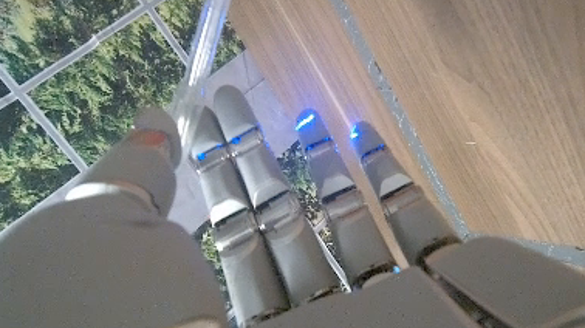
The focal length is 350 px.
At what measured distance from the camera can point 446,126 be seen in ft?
0.933

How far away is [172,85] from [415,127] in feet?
1.182

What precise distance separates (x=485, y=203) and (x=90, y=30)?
52.3cm

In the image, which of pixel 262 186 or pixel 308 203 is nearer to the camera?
pixel 262 186

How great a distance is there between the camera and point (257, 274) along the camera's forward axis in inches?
4.44

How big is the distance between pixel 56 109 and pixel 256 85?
0.270m

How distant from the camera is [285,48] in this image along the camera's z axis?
454 millimetres

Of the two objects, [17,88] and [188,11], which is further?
[188,11]

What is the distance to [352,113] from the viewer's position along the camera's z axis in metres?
0.400

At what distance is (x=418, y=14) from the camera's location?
0.827 ft

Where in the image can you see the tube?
(214,11)

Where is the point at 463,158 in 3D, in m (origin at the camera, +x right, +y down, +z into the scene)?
(0.144, -0.003, 0.285)

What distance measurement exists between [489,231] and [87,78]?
1.709ft

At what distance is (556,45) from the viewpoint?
185mm

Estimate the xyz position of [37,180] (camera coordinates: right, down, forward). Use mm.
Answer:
(-327, 23, 467)

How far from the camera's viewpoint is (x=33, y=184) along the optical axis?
465mm

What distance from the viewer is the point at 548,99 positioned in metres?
0.201

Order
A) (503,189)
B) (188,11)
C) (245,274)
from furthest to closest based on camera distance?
(188,11)
(503,189)
(245,274)
